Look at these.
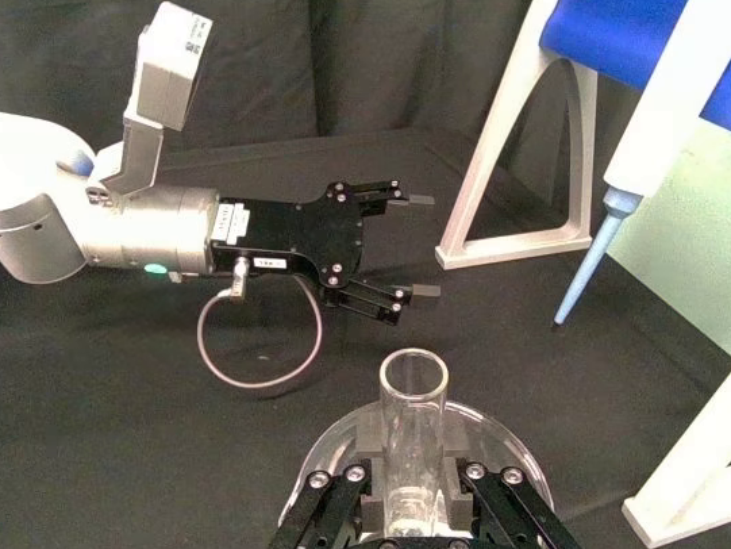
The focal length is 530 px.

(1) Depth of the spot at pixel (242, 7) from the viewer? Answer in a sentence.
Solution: The spot at pixel (242, 7) sits 0.633 meters from the camera.
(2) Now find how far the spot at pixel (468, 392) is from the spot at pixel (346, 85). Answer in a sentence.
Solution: Going straight from the spot at pixel (346, 85) to the spot at pixel (468, 392) covers 0.504 meters.
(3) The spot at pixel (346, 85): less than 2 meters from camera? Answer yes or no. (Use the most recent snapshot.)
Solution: yes
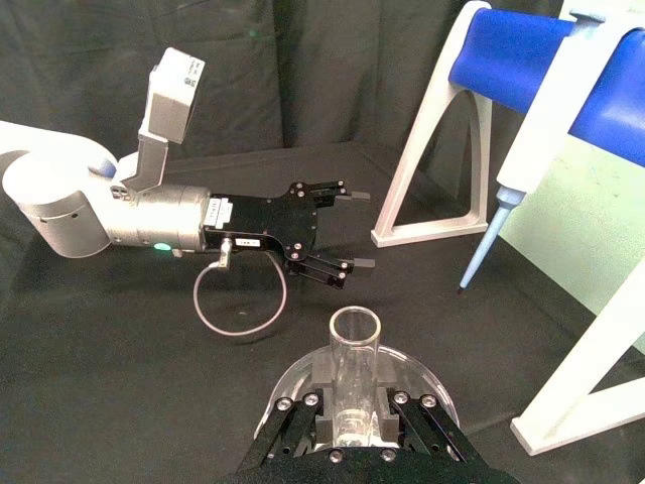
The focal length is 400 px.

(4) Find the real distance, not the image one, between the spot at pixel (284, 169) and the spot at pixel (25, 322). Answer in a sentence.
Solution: The Euclidean distance from the spot at pixel (284, 169) to the spot at pixel (25, 322) measures 0.437 meters.
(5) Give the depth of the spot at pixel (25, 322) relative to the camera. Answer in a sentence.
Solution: Measured from the camera, the spot at pixel (25, 322) is 0.392 meters away.
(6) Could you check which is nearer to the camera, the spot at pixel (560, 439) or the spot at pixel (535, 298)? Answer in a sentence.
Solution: Between the spot at pixel (560, 439) and the spot at pixel (535, 298), the one closer to the camera is the spot at pixel (560, 439).
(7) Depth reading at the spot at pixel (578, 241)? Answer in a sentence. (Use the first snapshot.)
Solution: The spot at pixel (578, 241) sits 0.538 meters from the camera.
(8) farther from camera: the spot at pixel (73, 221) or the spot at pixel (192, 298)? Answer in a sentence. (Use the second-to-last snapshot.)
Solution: For the spot at pixel (73, 221) versus the spot at pixel (192, 298), the deeper object is the spot at pixel (192, 298).
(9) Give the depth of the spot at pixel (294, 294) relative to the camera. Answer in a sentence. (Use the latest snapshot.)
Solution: The range from the camera to the spot at pixel (294, 294) is 0.435 meters.
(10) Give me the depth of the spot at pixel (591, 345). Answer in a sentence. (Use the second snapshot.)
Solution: The distance between the lens and the spot at pixel (591, 345) is 0.254 meters.
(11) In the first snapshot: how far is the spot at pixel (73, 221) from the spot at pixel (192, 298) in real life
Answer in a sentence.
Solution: From the spot at pixel (192, 298) to the spot at pixel (73, 221) it is 0.161 meters.
